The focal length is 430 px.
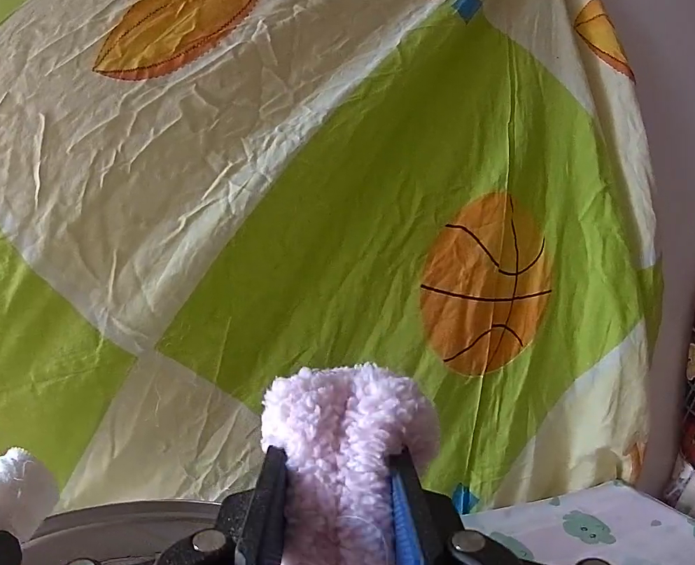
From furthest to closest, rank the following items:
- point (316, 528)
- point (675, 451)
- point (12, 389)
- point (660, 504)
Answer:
point (675, 451), point (660, 504), point (12, 389), point (316, 528)

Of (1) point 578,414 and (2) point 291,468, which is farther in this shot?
(1) point 578,414

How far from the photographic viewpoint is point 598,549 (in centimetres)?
26.9

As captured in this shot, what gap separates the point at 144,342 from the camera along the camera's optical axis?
1.034 ft

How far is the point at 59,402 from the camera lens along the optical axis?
29.8 centimetres

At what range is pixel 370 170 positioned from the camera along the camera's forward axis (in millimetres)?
360

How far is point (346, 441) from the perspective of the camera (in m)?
0.108

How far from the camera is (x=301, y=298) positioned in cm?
35.5

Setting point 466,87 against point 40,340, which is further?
point 466,87

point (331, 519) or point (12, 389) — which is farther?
point (12, 389)

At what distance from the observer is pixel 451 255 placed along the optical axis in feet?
1.219

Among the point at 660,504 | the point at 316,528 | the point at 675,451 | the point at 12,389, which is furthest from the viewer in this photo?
the point at 675,451

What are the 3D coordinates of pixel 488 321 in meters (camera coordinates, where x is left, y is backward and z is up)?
(-0.128, -0.374, -0.032)

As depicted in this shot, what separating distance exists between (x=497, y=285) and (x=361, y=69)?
22.7 cm

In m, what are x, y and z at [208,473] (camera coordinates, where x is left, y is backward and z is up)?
(0.124, -0.341, -0.167)

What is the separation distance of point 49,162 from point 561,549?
54.4 centimetres

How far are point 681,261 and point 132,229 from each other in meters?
0.620

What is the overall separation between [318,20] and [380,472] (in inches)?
14.92

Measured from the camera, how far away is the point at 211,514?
0.274 meters

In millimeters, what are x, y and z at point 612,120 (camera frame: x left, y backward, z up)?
(-295, -394, 193)

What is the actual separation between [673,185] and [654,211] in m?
0.131

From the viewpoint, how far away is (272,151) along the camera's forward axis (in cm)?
33.1

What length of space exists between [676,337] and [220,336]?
0.539 m
